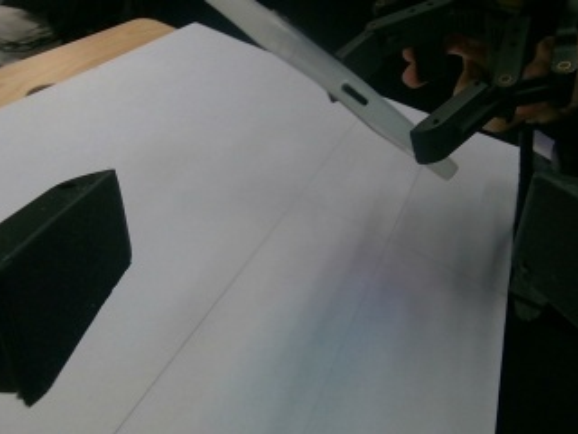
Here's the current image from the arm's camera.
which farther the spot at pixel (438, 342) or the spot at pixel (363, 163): The spot at pixel (363, 163)
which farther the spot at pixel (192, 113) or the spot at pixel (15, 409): The spot at pixel (192, 113)
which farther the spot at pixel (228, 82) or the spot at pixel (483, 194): The spot at pixel (228, 82)
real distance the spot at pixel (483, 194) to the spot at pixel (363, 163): 13.6 centimeters
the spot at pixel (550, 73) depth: 17.0 centimeters
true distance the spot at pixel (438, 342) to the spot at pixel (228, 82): 38.2 centimeters
